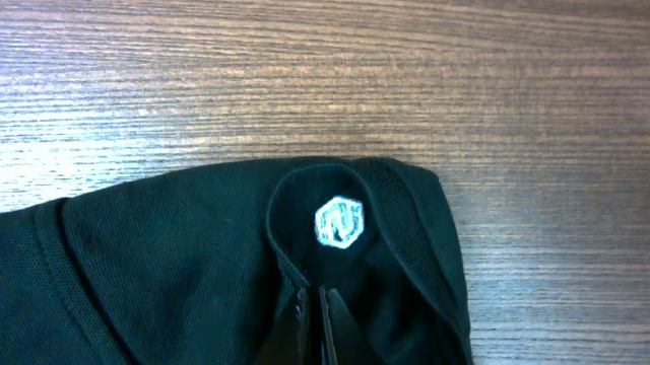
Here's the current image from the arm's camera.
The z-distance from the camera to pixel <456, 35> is 13.1 centimeters.
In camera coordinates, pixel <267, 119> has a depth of 12.6 centimeters.
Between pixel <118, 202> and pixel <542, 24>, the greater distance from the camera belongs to pixel <542, 24>.
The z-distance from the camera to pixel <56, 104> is 12.5 centimeters.
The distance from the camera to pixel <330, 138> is 12.6 centimeters.
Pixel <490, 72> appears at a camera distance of 13.0 centimeters.
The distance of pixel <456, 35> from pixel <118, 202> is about 14.0 centimeters.
